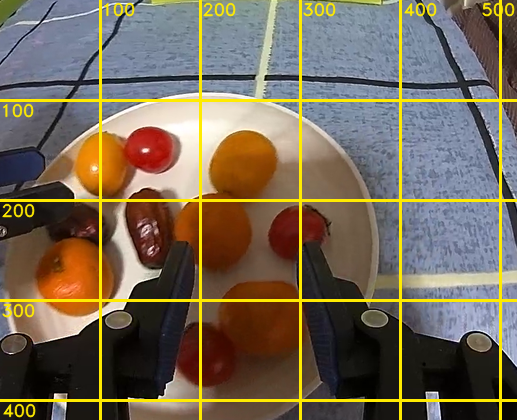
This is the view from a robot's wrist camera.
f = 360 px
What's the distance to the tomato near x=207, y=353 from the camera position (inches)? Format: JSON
{"value_in": 5.3}

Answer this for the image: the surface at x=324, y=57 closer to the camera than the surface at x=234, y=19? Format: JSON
{"value": true}

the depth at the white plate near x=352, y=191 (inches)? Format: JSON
{"value_in": 6.7}

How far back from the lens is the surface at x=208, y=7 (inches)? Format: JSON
{"value_in": 13.2}

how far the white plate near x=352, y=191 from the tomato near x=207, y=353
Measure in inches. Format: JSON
{"value_in": 3.9}

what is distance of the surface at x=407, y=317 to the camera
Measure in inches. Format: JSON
{"value_in": 6.1}

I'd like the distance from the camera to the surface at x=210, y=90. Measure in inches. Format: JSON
{"value_in": 10.1}

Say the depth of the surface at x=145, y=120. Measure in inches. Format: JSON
{"value_in": 8.5}

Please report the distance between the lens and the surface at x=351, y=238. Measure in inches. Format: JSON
{"value_in": 6.5}

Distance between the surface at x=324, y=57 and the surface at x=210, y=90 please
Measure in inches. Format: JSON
{"value_in": 3.9}

